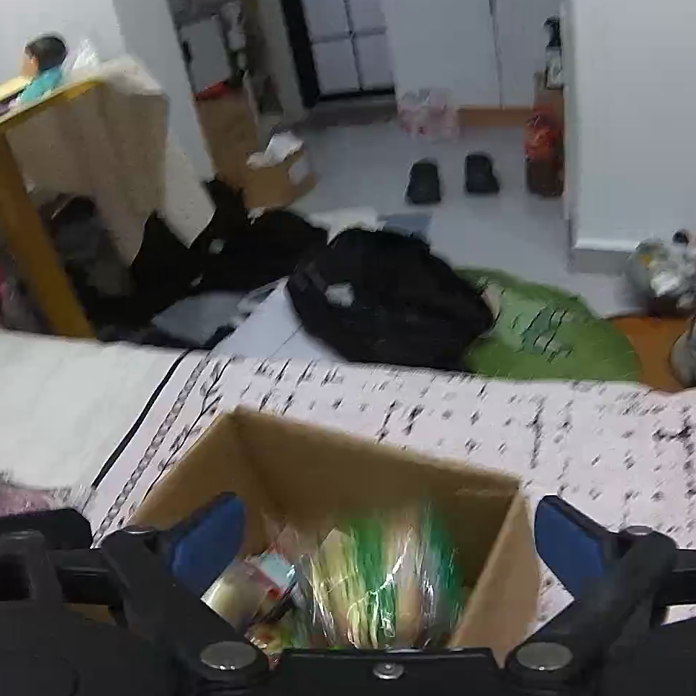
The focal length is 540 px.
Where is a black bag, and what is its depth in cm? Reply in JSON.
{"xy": [374, 294], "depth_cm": 97.6}
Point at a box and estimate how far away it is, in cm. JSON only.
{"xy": [306, 476], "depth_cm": 26.9}
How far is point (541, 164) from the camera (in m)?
1.508
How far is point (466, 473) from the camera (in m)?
0.208
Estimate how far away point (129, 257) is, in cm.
110.3
